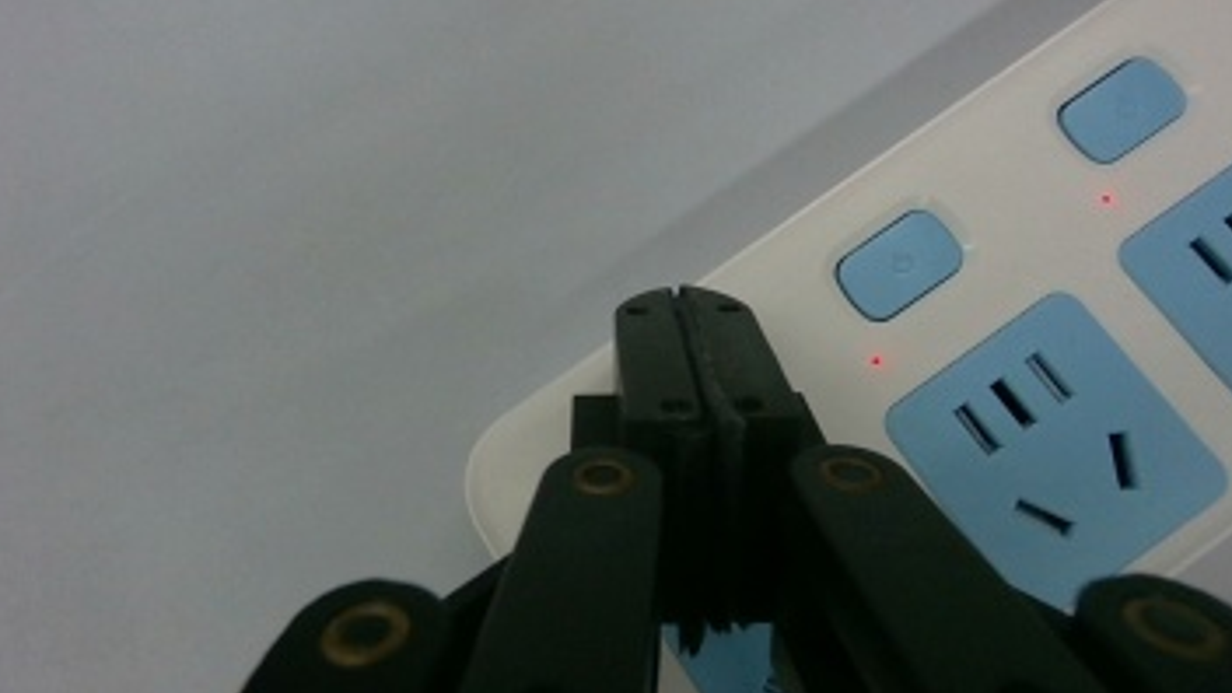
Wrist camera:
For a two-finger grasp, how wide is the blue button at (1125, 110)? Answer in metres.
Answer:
0.012 metres
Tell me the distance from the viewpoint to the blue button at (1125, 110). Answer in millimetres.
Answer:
115 millimetres
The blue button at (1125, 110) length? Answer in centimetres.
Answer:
1.7 centimetres
